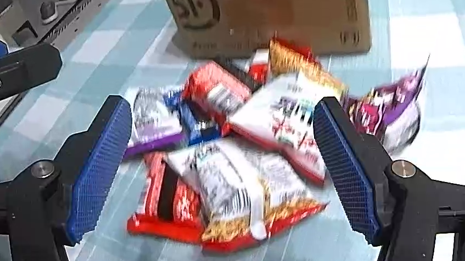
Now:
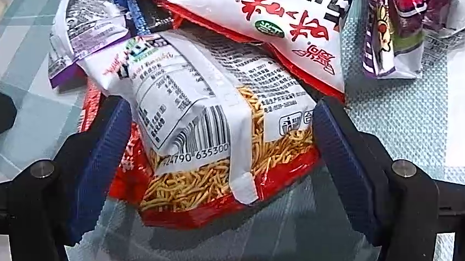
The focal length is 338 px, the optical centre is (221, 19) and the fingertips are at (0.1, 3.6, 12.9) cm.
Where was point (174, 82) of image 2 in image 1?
[222, 174]
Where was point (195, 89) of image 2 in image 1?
[233, 178]
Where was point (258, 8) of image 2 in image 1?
[280, 129]
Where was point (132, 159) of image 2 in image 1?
[191, 209]
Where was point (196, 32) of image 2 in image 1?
[236, 140]
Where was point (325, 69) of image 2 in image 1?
[313, 165]
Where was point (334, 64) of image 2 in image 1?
[319, 163]
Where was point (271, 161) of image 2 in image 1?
[275, 216]
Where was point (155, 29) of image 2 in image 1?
[203, 130]
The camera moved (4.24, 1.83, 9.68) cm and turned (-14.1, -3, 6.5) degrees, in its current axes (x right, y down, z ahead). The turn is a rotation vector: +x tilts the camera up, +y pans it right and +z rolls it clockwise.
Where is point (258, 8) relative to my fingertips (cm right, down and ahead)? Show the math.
Same point in image 1: (280, 129)
Lens distortion: too large to triangulate
Depth by eye ≈ 12.8 cm
Right of the camera = (x - centre x) · depth / focal length = (258 - 221) · 12.8 / 338 = 1.4 cm
Down from the camera = (y - centre y) · depth / focal length = (8 - 19) · 12.8 / 338 = -0.4 cm
Offset = (right, down, depth) - fingertips = (1.4, -0.4, 12.8) - (0.1, 3.6, 12.9) = (1.3, -4.0, -0.1) cm
Between the fingers? no
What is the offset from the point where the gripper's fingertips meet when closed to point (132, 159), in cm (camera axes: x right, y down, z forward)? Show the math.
Same point in image 1: (191, 209)
Lens distortion: large, but it mostly cancels out here
With the camera's turn undone = (191, 209) rotated by (14.1, 3, -6.5) degrees = (226, 112)
Shift in x = 226 - 132 = 94 px
Pixels from centre = 226 - 221 = 5 px
Depth = (focal length · move right - pixels from centre · move ahead) / shift = (338 · 4.24 - 5 · 9.68) / 94 = (1433.12 - 48.4) / 94 = 1384.72 / 94 = 14.7 cm
Right of the camera ≈ -4.2 cm
Down from the camera ≈ 6.7 cm
Offset = (right, down, depth) - fingertips = (-4.2, 6.7, 14.7) - (0.1, 3.6, 12.9) = (-4.3, 3.1, 1.8) cm
Between the fingers? no
